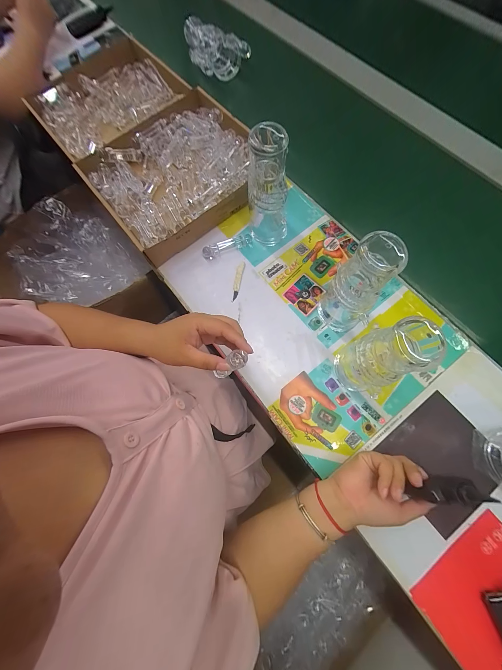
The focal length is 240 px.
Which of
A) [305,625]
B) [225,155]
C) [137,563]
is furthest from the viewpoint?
[305,625]

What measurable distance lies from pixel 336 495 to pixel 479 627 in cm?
25.4

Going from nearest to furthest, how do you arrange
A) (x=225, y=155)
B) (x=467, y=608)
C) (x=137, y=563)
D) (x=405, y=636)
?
(x=137, y=563) → (x=467, y=608) → (x=225, y=155) → (x=405, y=636)

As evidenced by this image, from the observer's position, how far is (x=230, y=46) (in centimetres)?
59.7

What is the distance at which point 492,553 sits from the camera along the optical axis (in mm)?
323

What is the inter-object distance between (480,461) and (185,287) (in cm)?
54.6

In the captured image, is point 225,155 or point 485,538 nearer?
point 485,538

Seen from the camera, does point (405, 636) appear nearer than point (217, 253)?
No

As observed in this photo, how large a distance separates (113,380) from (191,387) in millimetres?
162

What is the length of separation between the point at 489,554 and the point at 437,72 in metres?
1.105

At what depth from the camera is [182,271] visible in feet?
1.536

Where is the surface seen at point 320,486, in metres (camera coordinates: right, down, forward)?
(0.091, 0.200, 0.317)

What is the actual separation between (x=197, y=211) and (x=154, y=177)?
0.424ft

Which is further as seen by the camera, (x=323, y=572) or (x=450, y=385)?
(x=323, y=572)

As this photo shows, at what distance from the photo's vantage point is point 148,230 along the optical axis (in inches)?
18.08

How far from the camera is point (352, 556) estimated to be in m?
0.717

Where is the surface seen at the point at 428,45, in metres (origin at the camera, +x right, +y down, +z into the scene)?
(0.480, -0.782, 0.651)

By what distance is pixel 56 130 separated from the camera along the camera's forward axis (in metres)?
0.548

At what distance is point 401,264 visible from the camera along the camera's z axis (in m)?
0.258

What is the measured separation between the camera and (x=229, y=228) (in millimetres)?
484

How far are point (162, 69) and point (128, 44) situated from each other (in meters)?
0.184

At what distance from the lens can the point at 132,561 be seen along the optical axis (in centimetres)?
18.0

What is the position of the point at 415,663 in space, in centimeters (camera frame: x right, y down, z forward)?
(38.5, 76.8, 56.4)
